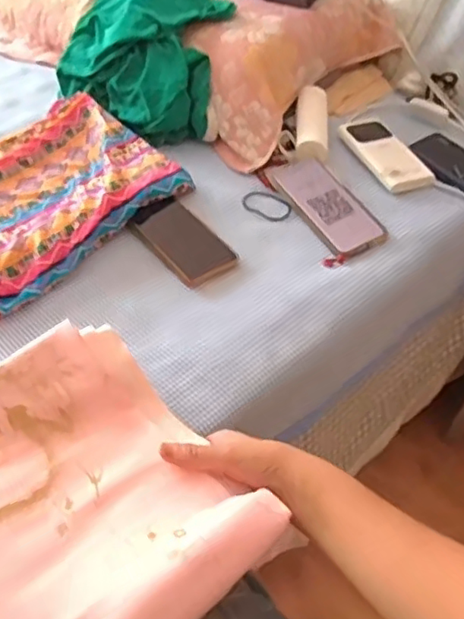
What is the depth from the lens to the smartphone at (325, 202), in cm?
78.3
